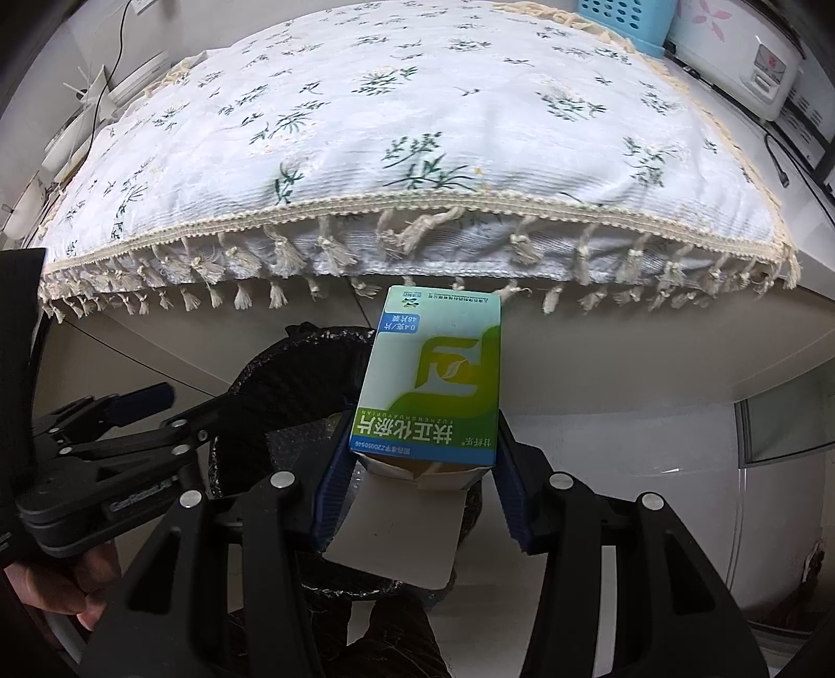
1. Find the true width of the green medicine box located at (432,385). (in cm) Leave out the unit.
4.7
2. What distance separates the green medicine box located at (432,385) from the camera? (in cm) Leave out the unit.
11.0
